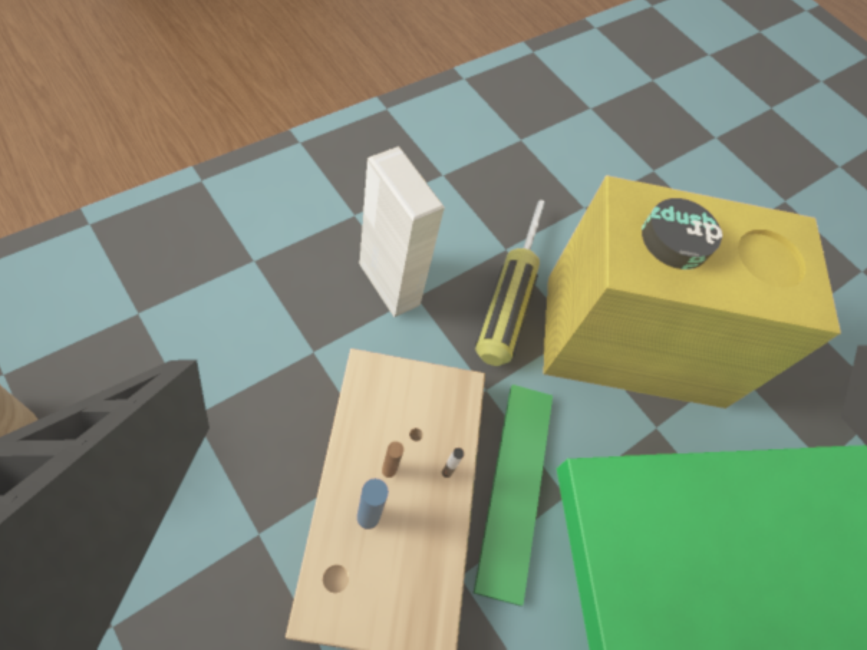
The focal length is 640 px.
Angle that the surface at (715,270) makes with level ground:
0°
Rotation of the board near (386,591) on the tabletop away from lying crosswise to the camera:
82°
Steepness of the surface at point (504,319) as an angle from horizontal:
7°
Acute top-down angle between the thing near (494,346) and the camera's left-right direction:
71°
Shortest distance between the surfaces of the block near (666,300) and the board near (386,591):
3 centimeters
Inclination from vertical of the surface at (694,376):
0°
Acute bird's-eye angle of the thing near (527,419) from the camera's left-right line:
77°
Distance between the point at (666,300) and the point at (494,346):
7 centimeters
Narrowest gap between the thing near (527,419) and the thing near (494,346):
1 centimeter
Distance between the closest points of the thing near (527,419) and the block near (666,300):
1 centimeter
